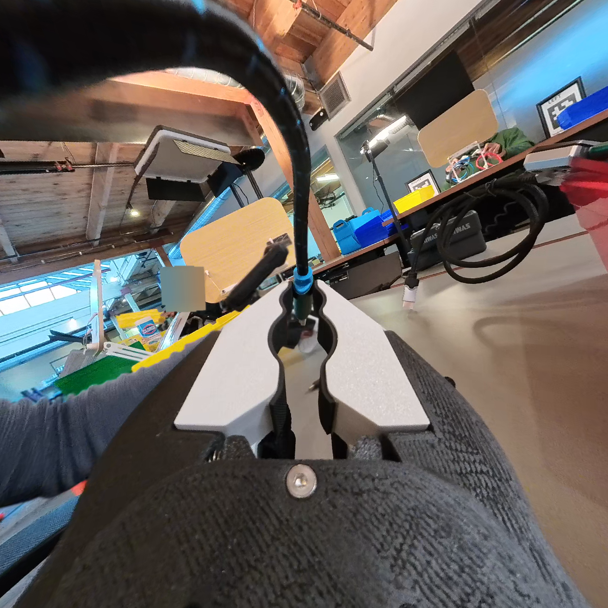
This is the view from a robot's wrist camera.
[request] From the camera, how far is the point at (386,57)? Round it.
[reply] 3.2 m
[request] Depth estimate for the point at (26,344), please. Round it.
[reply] 4.8 m
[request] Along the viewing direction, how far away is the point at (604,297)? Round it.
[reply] 0.2 m
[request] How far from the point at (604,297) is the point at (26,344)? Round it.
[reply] 7.2 m
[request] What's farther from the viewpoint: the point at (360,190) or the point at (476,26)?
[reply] the point at (360,190)
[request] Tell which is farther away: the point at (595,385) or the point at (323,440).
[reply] the point at (323,440)
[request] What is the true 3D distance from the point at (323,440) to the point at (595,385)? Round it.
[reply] 0.2 m
